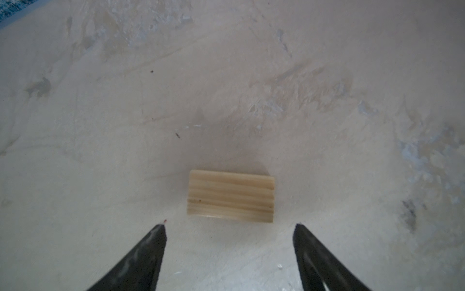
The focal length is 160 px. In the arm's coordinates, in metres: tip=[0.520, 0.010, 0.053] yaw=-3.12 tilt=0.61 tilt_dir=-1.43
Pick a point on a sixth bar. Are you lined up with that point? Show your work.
Sixth bar: at (230, 196)
Where the gripper would land if it went straight down: (231, 219)
Error right in the picture ≈ 0.000 m
Error up in the picture ≈ 0.018 m
Picture right, in the arm's axes = (cos(yaw), sin(yaw)) = (cos(-3.12), sin(-3.12)) = (-1.000, -0.022)
Picture up, in the arm's axes = (-sin(yaw), cos(yaw)) = (0.022, -1.000)
Move = error right × picture right + error up × picture up = 0.000 × (-1.000, -0.022) + 0.018 × (0.022, -1.000) = (0.000, -0.018) m
New position = tip + move = (0.520, 0.010) + (0.000, -0.018) = (0.520, -0.008) m
Distance to move = √(0.000² + (-0.018)²) = 0.018 m
Lined up (within 0.02 m)? 0.018 < 0.02, so yes
